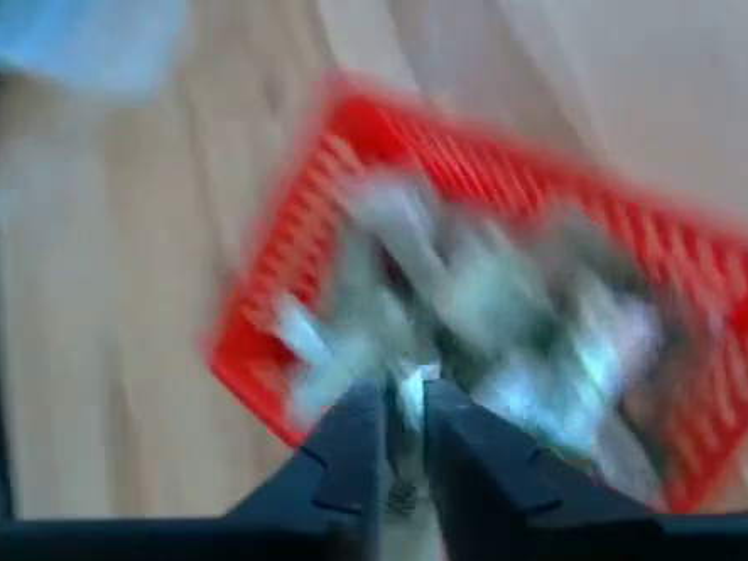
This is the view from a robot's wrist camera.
Could you tell me how far to the left or right the basket @ (x=517, y=338) is from the fingers? I need it in cm. Format: JSON Count left as positive. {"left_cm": -3.8}
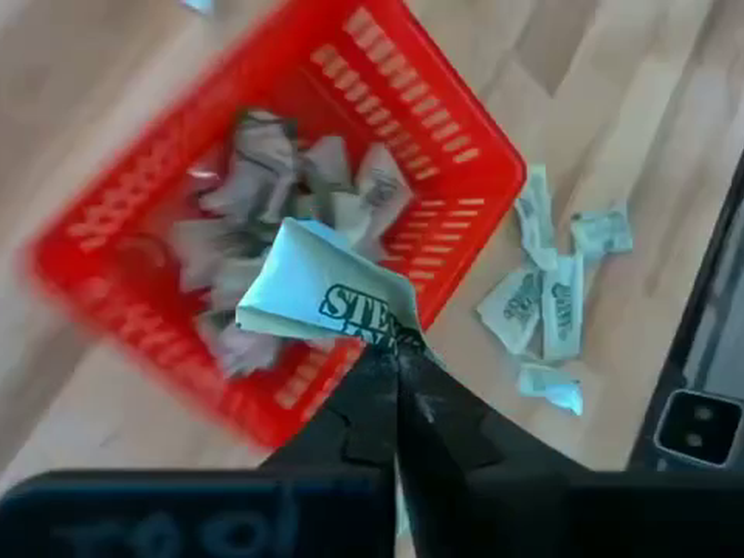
Could you tell me how far to the left or right the basket @ (x=258, y=185) is from the fingers? I need it in cm. Format: JSON Positive means left. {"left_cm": 4.7}
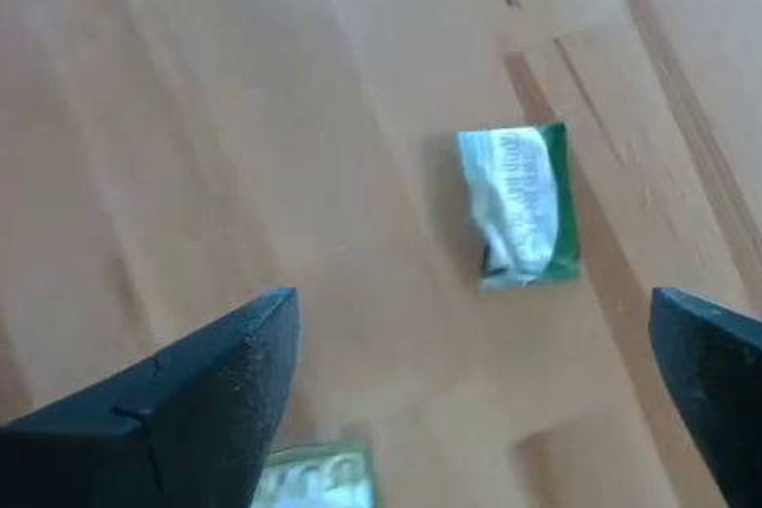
Could you tell me how far to the left or right the lone sachet is from the fingers? I need it in cm. Format: JSON Positive means left. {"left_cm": -1.6}
